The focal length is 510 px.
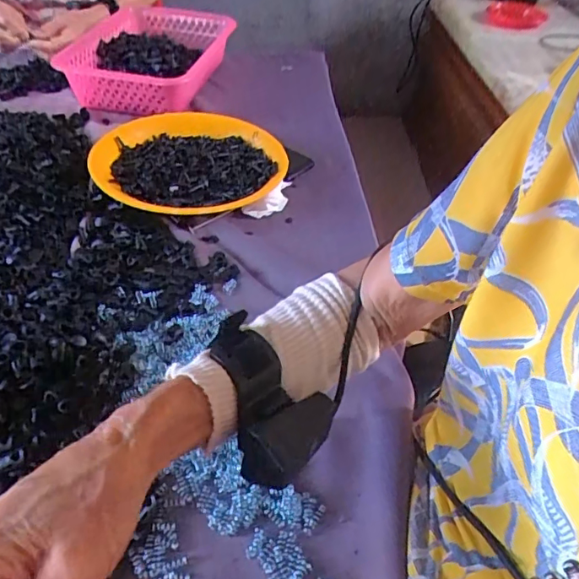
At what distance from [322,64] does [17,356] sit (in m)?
0.851

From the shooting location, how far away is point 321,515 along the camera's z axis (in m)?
0.374

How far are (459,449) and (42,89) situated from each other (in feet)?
2.820

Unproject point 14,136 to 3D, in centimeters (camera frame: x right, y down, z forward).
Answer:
(-35.0, -19.5, 64.5)

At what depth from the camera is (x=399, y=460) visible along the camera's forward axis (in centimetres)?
40.4

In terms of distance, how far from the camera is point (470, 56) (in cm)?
133.9

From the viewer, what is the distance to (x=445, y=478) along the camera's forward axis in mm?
374

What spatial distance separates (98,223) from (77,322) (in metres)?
0.155

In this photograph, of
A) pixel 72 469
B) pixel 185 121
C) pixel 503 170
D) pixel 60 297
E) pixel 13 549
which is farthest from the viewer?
pixel 185 121

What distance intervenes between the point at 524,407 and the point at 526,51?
110.1 cm

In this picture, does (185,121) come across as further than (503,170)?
Yes

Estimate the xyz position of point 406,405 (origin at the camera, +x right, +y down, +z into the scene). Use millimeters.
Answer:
(101, 100, 436)

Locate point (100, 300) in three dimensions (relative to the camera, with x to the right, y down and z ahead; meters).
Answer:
(-0.185, 0.010, 0.497)

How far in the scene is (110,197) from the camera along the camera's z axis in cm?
60.0

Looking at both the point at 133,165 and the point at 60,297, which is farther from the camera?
the point at 133,165

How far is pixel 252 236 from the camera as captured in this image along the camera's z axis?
60.3 cm

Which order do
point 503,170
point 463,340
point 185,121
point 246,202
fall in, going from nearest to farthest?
point 503,170
point 463,340
point 246,202
point 185,121

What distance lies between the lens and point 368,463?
404mm

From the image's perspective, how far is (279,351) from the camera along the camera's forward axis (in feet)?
1.062

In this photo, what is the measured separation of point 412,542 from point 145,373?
249 millimetres

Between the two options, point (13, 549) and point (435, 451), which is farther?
point (435, 451)

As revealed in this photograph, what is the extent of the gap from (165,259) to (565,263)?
0.410m

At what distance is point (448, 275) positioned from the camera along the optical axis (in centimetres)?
30.9
